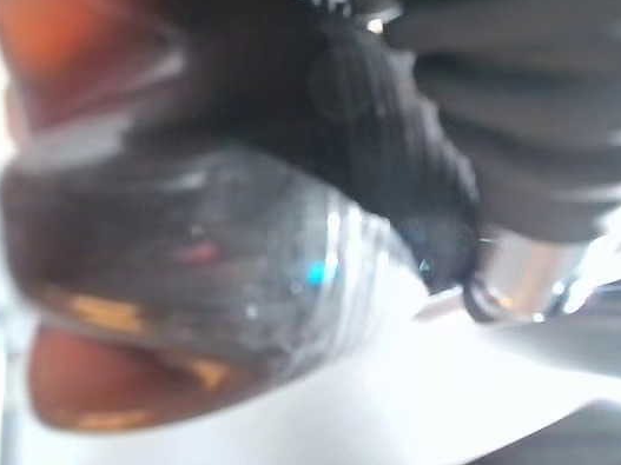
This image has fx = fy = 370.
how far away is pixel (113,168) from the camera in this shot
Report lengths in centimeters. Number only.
6.7
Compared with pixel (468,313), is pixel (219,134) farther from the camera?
nope
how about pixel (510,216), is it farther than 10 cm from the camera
nope
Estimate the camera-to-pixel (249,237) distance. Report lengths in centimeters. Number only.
7.2
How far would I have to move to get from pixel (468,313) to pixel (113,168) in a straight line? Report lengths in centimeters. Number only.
8.8
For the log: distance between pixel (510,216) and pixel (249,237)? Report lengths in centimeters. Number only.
5.1
